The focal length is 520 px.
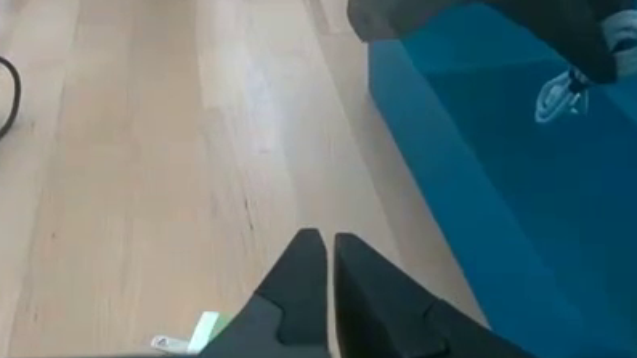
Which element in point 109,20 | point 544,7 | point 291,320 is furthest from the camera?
point 109,20

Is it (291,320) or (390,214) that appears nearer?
(291,320)

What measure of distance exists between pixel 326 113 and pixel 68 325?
0.198 meters

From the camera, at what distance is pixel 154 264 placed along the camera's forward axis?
0.258 m

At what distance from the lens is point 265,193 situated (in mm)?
295

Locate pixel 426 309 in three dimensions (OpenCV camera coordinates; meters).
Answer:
(0.015, 0.018, 0.072)

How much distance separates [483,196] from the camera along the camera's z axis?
0.726 feet

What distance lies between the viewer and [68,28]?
406mm

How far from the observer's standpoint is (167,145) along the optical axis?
0.318 metres

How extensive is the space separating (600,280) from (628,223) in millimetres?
49

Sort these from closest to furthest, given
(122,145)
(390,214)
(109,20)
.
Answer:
(390,214) < (122,145) < (109,20)

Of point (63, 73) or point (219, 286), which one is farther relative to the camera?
point (63, 73)

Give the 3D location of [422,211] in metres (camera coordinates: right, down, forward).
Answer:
(0.058, 0.018, 0.293)

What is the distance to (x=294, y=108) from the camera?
0.349 meters

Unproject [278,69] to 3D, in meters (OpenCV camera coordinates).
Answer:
(-0.030, -0.080, 0.379)

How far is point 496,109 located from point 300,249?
301mm

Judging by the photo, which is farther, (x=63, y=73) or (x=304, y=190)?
(x=63, y=73)

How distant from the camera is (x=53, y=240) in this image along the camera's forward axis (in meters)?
0.264

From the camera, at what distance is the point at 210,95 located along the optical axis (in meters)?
0.354

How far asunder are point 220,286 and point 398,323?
0.641ft

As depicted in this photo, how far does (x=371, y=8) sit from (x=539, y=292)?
126mm

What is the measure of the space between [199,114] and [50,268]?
5.28 inches

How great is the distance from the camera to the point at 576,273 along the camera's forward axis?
269 mm
